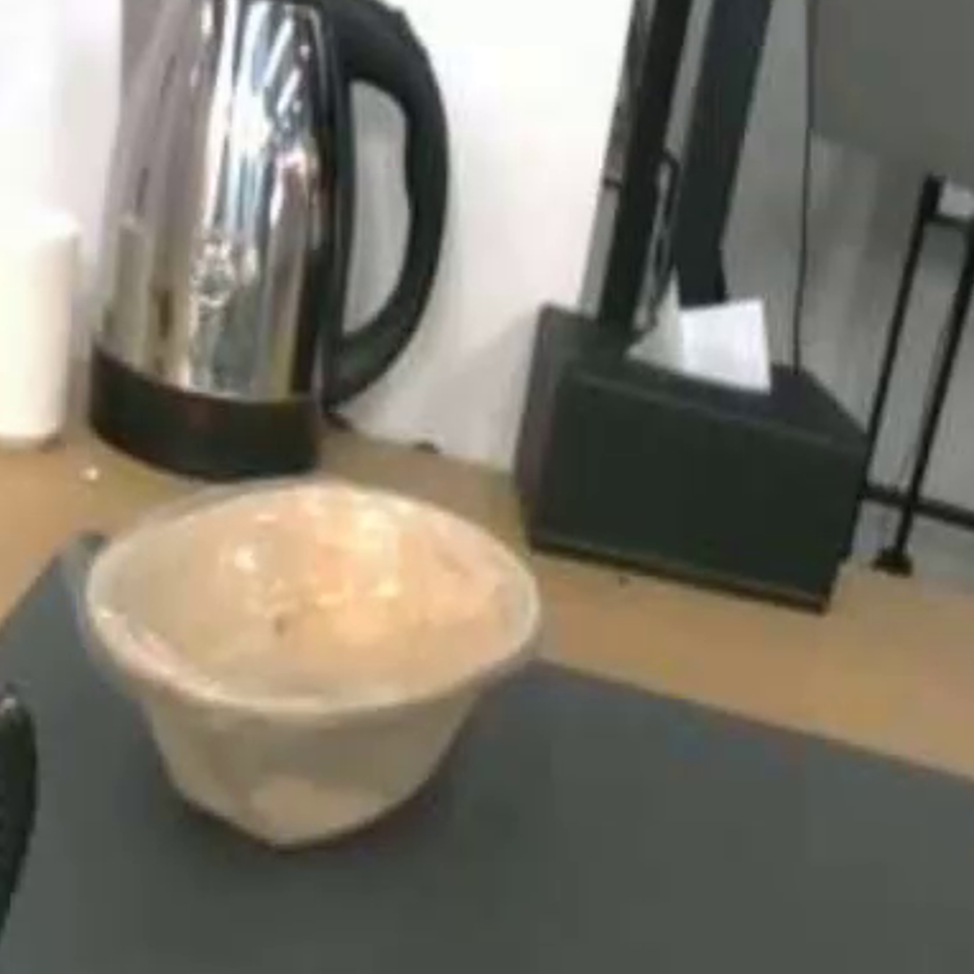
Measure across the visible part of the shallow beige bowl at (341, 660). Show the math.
Actual span ≈ 13.8 cm
Endpoints: (240, 490), (416, 786)
Span in pixels = √((416 − 240)² + (786 − 490)²) = 344 px
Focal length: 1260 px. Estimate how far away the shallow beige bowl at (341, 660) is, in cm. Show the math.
Distance = focal length × actual span / span in pixels = 1260 × 13.8 / 344 = 50.5 cm
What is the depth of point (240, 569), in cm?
53.8
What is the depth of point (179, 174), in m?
0.716
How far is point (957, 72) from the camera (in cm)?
177.5
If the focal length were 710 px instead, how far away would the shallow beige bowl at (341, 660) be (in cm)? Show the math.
Distance = focal length × actual span / span in pixels = 710 × 13.8 / 344 = 28.5 cm
